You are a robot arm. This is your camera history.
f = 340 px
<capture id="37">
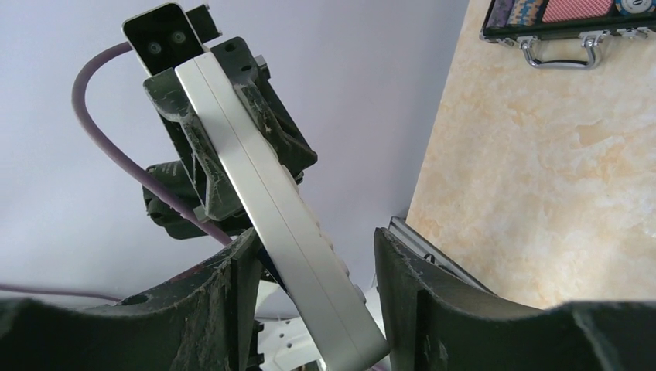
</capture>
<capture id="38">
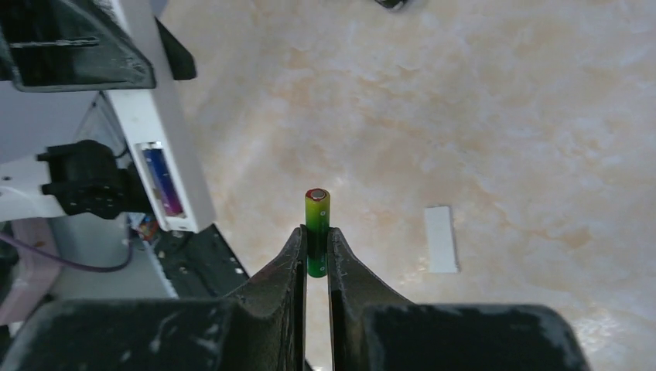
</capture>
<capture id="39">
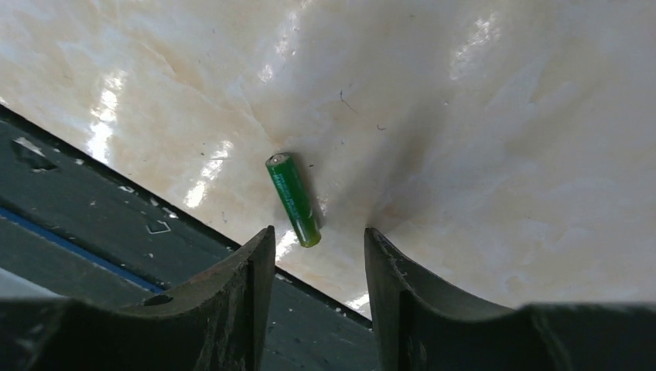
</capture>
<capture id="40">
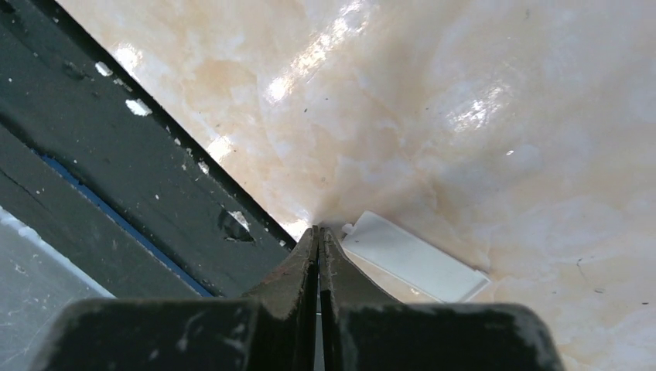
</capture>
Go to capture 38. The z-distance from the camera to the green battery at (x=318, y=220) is 133 millimetres.
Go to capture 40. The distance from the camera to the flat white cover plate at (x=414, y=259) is 148 millimetres.
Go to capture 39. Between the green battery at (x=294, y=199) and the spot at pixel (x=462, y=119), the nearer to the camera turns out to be the spot at pixel (x=462, y=119).
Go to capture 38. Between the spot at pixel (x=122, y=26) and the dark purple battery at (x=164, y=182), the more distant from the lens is the dark purple battery at (x=164, y=182).
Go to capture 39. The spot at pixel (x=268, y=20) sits 105 millimetres from the camera.
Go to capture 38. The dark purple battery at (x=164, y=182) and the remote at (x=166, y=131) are 34 millimetres apart.
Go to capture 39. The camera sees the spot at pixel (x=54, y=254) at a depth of 186 millimetres.
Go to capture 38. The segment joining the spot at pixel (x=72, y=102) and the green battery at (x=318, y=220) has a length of 743 millimetres.
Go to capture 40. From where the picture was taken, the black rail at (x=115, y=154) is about 150 millimetres away.
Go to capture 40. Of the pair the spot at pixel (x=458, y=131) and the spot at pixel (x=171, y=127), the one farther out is the spot at pixel (x=171, y=127).
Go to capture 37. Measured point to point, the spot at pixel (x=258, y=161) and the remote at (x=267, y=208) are 19 millimetres apart.
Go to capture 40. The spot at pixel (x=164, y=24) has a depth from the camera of 118 millimetres.
